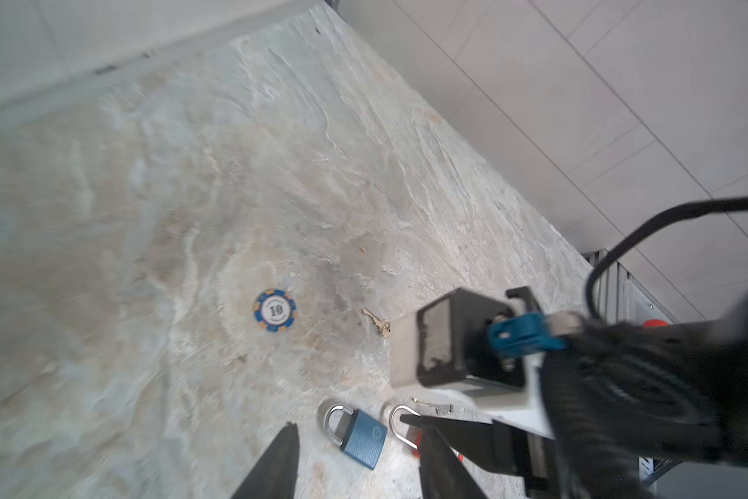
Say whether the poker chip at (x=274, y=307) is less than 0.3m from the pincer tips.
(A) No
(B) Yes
B
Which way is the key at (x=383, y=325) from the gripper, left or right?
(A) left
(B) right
B
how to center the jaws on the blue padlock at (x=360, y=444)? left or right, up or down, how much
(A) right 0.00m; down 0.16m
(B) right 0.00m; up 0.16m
A
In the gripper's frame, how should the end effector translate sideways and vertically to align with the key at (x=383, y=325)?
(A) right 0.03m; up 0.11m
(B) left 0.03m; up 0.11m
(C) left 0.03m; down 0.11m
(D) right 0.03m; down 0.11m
D
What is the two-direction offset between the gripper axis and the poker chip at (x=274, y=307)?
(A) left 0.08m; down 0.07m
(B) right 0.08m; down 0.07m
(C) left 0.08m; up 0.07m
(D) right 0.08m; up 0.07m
A
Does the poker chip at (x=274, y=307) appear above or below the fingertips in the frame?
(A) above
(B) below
A
